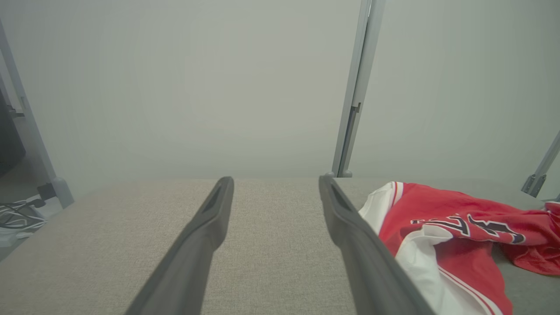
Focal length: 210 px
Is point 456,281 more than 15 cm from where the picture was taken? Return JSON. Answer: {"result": true}
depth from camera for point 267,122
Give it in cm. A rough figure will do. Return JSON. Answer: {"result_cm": 71}
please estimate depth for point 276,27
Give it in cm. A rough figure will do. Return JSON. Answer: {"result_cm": 60}
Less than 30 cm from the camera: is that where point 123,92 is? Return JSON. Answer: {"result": false}
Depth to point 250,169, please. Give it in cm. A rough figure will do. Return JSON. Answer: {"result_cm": 78}
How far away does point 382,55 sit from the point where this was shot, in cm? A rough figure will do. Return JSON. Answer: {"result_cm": 67}
